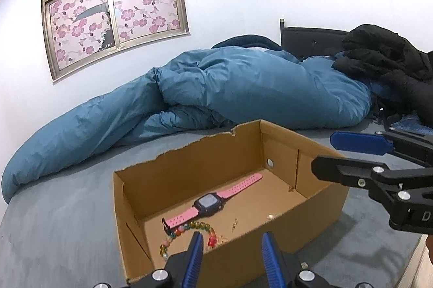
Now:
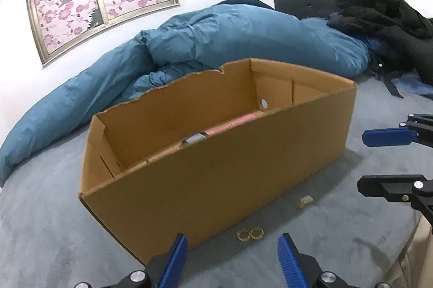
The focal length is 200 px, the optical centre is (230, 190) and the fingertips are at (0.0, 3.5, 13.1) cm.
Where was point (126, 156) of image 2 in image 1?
[143, 209]
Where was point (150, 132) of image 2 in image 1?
[166, 189]
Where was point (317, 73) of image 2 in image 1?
[321, 147]
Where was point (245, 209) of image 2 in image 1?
[252, 276]
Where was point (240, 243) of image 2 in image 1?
out of view
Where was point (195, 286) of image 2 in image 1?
out of view
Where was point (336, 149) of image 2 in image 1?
[332, 217]
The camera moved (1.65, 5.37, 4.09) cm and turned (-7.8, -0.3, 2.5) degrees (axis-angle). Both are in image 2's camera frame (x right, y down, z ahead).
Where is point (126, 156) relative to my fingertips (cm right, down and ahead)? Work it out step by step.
Same point in image 1: (143, 209)
Lens distortion: too large to triangulate
Depth by eye ~ 30.4 cm
Right of the camera ~ -17.6 cm
Down from the camera ~ -5.9 cm
From the fingertips = (right, down, depth) - fingertips = (-17.6, -5.9, 30.4) - (0.0, 3.5, 13.1) = (-17.6, -9.4, 17.3) cm
Between the fingers? no
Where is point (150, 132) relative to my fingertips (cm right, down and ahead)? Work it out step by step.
Same point in image 1: (166, 189)
Lens distortion: too large to triangulate
Depth by eye ~ 30.6 cm
Right of the camera ~ -13.3 cm
Down from the camera ~ -9.8 cm
From the fingertips = (right, down, depth) - fingertips = (-13.3, -9.8, 30.6) - (0.0, 3.5, 13.1) = (-13.3, -13.3, 17.5) cm
Between the fingers? no
